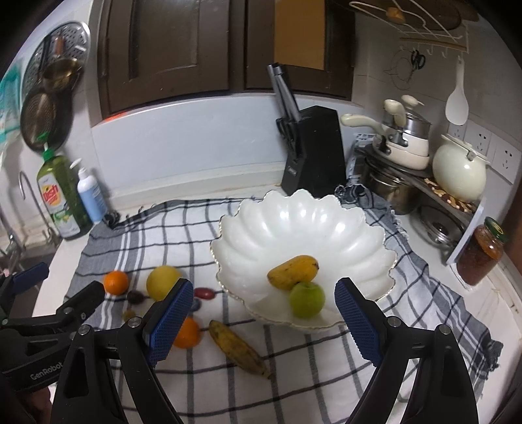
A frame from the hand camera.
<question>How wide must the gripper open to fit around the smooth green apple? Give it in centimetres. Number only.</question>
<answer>4.7</answer>
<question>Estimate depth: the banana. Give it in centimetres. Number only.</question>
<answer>20.6</answer>
